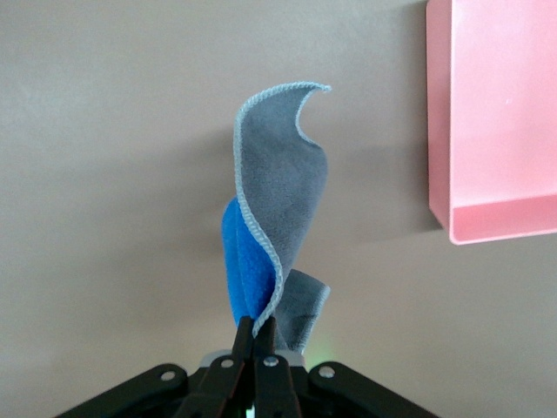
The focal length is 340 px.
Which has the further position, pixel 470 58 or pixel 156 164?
pixel 156 164

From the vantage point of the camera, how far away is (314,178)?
0.658ft

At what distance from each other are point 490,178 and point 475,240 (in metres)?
0.132

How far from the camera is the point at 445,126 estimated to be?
42.1 cm

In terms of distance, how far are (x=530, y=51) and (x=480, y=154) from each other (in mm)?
145

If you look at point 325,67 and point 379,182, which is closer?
point 325,67

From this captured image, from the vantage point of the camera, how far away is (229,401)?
0.315 feet

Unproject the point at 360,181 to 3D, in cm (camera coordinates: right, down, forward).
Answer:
(12.6, -4.5, 53.0)

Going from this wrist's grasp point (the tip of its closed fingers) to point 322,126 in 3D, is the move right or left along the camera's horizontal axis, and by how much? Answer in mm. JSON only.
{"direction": "right", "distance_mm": 73}

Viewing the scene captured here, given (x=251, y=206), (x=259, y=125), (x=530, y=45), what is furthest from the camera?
(x=530, y=45)

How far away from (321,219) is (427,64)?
10.72 inches

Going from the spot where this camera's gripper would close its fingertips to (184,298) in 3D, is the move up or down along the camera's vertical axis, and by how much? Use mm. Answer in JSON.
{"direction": "down", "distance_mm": 103}

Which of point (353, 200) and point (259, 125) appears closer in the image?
point (259, 125)

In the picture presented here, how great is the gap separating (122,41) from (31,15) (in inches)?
4.92

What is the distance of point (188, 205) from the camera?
554 millimetres

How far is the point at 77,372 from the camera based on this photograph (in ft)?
2.302

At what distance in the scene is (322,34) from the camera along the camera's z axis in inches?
18.00

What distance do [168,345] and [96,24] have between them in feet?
1.850

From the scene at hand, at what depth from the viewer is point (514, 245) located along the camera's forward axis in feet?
1.833

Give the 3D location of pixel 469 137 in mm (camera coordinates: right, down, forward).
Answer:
(281, -109, 497)

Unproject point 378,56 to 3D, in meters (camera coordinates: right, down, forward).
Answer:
(0.136, -0.214, 0.464)

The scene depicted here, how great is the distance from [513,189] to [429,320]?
27.2 centimetres

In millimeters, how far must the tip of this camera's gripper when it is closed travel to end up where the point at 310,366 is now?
568

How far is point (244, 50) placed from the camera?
468 mm

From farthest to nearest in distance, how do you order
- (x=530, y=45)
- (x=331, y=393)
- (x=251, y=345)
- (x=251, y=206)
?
(x=530, y=45) > (x=251, y=206) > (x=251, y=345) > (x=331, y=393)

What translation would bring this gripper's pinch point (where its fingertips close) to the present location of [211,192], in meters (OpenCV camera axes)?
(-0.100, -0.088, 0.381)

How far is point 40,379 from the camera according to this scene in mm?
714
